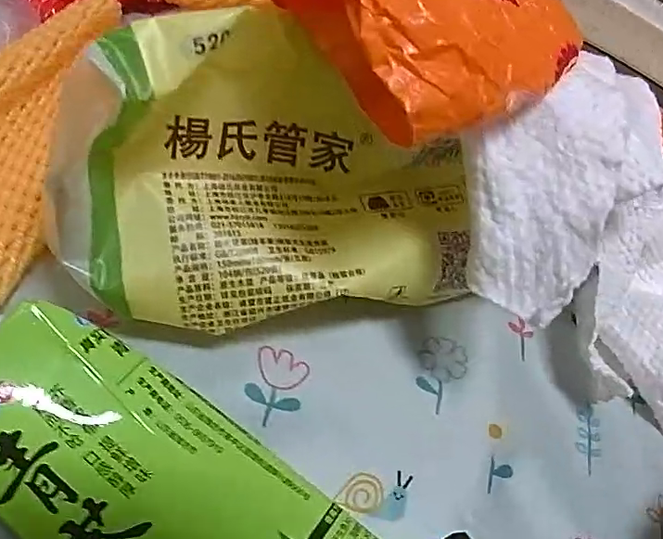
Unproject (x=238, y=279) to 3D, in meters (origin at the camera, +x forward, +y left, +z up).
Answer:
(0.144, 0.023, -0.003)

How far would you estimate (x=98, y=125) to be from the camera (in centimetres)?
12.1

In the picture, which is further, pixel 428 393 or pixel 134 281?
pixel 428 393

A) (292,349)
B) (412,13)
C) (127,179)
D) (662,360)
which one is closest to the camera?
(412,13)

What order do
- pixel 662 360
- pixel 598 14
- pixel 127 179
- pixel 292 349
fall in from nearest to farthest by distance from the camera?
pixel 127 179 < pixel 292 349 < pixel 662 360 < pixel 598 14

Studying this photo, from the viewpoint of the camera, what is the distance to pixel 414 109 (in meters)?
0.11

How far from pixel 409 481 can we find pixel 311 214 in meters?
0.08

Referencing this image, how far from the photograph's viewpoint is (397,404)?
16.0cm

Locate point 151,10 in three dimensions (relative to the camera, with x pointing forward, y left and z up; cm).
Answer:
(28.1, 8.8, 14.5)

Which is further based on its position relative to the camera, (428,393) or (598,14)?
(598,14)

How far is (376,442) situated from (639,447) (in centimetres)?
10.4

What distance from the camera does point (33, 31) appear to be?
0.18 metres

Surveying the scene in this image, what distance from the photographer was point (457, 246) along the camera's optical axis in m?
0.17

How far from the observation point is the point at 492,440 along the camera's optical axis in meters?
0.16

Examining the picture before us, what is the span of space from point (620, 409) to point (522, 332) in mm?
48

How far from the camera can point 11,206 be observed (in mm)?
155

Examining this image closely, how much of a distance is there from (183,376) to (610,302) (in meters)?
0.14

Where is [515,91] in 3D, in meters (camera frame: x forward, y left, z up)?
(0.125, -0.044, 0.042)

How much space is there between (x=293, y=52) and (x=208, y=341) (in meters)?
0.08

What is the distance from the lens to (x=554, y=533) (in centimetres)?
14.7

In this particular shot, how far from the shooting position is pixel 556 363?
18.8 centimetres

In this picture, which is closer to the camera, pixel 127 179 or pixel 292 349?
pixel 127 179
